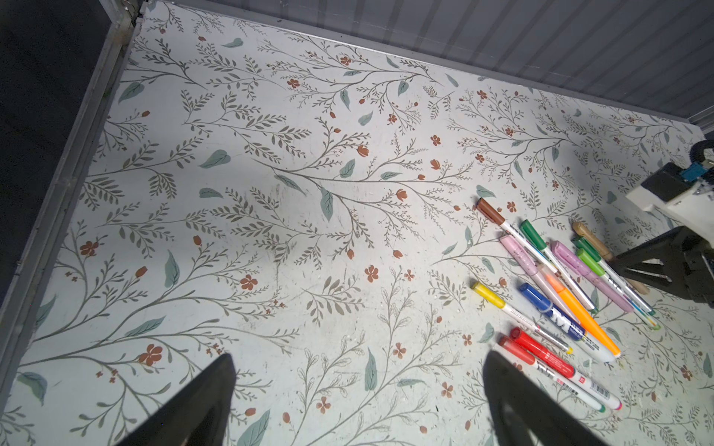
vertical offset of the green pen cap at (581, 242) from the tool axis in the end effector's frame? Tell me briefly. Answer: It's 100 mm down in the gripper's frame.
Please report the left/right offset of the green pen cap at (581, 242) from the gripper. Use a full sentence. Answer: Measured sideways from the fingers, the position of the green pen cap at (581, 242) is 333 mm right.
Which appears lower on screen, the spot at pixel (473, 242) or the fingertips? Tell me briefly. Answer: The fingertips are lower in the frame.
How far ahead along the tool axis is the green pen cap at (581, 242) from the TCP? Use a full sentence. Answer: Moving straight along its axis, the tool tip reaches the level of the green pen cap at (581, 242) after 250 mm.
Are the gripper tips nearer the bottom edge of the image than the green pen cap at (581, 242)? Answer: Yes.
